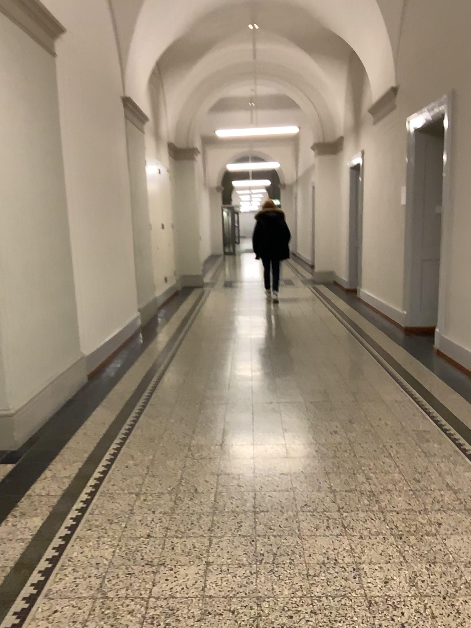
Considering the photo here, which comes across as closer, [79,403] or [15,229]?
[15,229]

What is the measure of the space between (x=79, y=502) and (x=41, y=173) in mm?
2489

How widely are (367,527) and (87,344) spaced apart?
129 inches

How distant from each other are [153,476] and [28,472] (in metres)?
0.73

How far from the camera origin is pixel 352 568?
2.16m

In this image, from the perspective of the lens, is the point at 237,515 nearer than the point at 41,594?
No

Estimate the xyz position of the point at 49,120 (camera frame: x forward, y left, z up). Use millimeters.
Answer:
(4231, 1461, 1518)

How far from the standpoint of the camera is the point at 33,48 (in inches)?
155

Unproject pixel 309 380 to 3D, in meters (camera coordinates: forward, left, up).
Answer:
(4.64, -0.63, -0.57)

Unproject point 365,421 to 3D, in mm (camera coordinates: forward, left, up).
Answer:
(3767, -897, -741)

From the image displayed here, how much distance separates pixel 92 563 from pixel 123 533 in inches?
9.2

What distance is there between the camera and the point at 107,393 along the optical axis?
4.45 metres

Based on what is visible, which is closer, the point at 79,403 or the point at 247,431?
the point at 247,431

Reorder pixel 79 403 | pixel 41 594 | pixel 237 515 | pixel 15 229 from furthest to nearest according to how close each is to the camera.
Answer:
pixel 79 403 > pixel 15 229 > pixel 237 515 > pixel 41 594

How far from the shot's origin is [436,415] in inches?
152

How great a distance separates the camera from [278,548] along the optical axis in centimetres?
232

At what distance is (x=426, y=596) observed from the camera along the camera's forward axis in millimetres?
2002

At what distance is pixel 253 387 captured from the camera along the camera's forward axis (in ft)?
14.7

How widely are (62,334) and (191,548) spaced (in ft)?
8.33

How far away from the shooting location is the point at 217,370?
4.98 meters

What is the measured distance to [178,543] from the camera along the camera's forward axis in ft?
7.79

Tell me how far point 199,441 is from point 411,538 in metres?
1.51

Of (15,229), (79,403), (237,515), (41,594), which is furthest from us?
(79,403)
